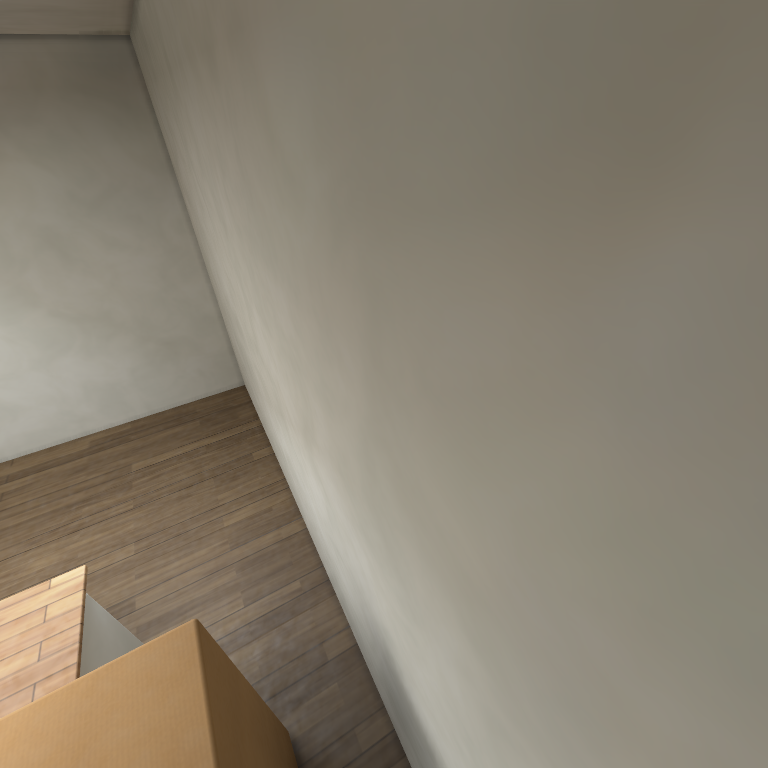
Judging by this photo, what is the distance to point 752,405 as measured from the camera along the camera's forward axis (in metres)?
0.146

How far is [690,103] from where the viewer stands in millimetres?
133

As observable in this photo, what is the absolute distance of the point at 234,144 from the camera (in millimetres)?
781

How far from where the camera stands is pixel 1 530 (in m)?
2.711

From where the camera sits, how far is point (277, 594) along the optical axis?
2291 millimetres

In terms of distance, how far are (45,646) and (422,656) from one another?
3.933 feet

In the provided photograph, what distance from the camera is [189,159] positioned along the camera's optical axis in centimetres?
163.2

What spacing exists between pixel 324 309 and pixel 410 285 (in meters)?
0.284

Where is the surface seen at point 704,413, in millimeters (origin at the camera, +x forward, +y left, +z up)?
(162, -136, -13)

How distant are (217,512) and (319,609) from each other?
1064mm

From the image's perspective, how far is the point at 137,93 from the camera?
8.119 ft

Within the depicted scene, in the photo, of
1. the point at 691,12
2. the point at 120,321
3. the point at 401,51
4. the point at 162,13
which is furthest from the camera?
the point at 120,321

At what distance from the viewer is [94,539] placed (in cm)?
262.7

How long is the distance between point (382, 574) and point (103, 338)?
10.839 ft

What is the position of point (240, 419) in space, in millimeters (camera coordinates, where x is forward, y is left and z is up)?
(3548, 1335, -330)

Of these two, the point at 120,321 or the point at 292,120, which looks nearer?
the point at 292,120

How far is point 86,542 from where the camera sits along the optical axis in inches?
102.81

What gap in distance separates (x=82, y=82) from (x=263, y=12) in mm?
2925

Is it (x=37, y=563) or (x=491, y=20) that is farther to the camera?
(x=37, y=563)

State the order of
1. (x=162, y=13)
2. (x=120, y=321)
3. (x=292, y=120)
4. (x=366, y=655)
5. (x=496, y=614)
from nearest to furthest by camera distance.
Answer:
(x=496, y=614) < (x=292, y=120) < (x=162, y=13) < (x=366, y=655) < (x=120, y=321)

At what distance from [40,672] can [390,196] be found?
1.621 m

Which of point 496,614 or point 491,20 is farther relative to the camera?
point 496,614

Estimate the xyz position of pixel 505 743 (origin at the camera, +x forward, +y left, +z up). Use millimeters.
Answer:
(513, -163, -483)
